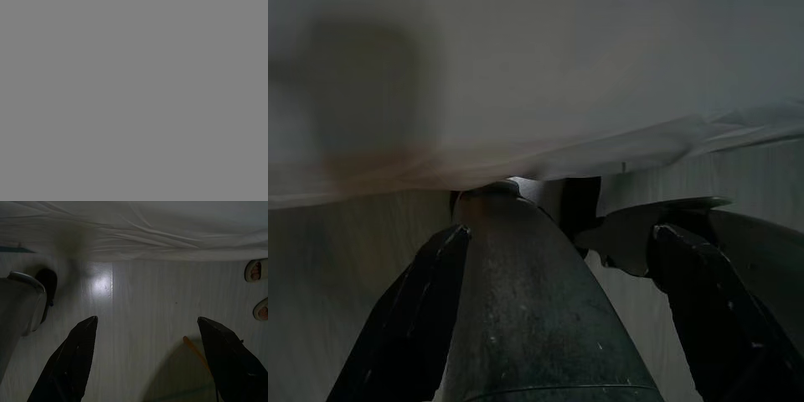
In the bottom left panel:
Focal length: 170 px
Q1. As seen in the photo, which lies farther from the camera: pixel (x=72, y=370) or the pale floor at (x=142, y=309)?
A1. The pale floor at (x=142, y=309) is deeper.

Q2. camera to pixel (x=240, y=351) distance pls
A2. Estimated at 75 mm.

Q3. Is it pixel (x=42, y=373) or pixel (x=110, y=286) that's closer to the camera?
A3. Pixel (x=42, y=373) is in front.

